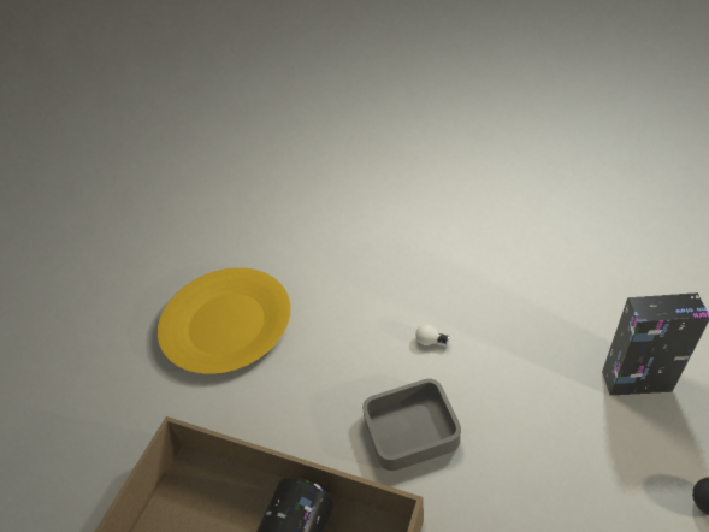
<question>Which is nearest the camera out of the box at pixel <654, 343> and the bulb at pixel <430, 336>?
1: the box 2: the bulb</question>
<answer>1</answer>
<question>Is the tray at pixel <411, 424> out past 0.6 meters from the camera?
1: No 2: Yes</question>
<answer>2</answer>
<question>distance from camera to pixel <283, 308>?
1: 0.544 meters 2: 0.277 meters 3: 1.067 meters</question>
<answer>3</answer>
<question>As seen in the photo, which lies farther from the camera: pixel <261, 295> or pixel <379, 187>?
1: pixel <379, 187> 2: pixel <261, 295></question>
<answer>1</answer>
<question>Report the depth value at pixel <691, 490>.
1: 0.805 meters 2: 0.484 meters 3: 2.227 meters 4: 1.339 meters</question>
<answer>1</answer>
